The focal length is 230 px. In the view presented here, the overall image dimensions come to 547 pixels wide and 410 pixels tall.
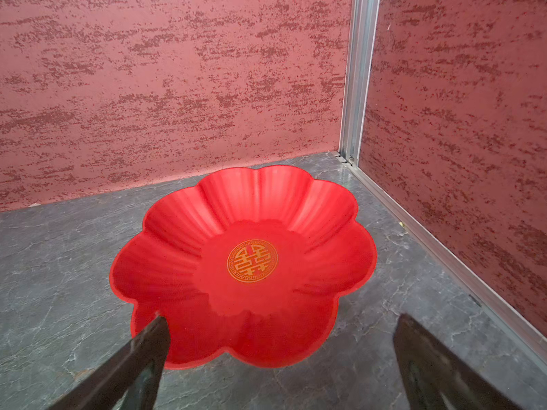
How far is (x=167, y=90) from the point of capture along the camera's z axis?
38.0 cm

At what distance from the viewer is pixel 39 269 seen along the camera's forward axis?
0.963 ft

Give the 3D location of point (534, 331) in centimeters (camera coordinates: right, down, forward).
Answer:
(26.5, 12.1, 23.1)

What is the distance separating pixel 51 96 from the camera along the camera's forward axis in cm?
35.0

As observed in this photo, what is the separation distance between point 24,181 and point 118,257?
34.4cm

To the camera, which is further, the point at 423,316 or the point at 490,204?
the point at 490,204

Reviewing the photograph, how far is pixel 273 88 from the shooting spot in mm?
417

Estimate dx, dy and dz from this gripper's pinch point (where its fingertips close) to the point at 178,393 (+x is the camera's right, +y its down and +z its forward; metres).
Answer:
(-0.074, 0.089, 0.089)

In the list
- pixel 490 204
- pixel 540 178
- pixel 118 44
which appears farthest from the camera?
pixel 118 44

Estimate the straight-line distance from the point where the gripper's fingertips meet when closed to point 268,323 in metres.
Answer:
0.131

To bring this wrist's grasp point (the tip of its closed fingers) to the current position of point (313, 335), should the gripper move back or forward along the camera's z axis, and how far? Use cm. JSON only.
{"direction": "forward", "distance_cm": 6.7}

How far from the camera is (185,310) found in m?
0.224

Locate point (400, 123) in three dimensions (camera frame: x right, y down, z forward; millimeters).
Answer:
(206, -124, 364)

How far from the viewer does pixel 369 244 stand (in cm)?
21.2

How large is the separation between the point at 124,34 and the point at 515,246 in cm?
55.0

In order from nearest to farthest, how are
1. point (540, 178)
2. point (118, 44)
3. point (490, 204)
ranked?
point (540, 178) → point (490, 204) → point (118, 44)

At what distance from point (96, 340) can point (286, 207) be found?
0.794 feet

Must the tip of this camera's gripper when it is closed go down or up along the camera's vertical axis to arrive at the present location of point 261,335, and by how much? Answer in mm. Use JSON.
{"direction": "down", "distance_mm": 57}

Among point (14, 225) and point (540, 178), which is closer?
point (540, 178)

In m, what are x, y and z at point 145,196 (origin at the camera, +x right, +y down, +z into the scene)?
(-0.218, -0.013, 0.399)

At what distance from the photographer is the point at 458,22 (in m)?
0.249

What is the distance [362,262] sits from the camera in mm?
206

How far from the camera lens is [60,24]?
1.015 ft

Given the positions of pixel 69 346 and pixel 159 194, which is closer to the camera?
pixel 69 346

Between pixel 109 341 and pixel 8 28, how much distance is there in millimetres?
394

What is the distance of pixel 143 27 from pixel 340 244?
1.278 feet

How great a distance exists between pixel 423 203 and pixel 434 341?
0.329 meters
